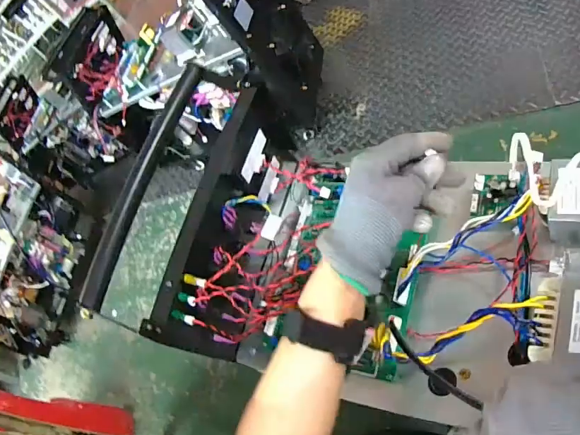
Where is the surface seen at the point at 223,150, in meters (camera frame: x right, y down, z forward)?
(-0.071, -0.069, 0.456)

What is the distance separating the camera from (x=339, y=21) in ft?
4.83

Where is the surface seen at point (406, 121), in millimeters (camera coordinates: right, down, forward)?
(306, -253, 1103)

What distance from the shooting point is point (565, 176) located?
35.5cm

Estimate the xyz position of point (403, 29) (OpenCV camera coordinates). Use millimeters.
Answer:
(353, -611, 1286)

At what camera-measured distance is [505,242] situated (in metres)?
0.42

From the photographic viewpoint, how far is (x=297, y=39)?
3.664 feet

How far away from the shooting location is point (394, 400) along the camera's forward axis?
1.367 feet

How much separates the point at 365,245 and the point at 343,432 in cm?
24.1

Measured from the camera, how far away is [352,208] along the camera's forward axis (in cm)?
31.4

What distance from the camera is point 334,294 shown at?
1.009 ft

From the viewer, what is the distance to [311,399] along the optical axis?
29.4 centimetres

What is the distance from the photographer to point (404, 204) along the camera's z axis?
32.0 centimetres
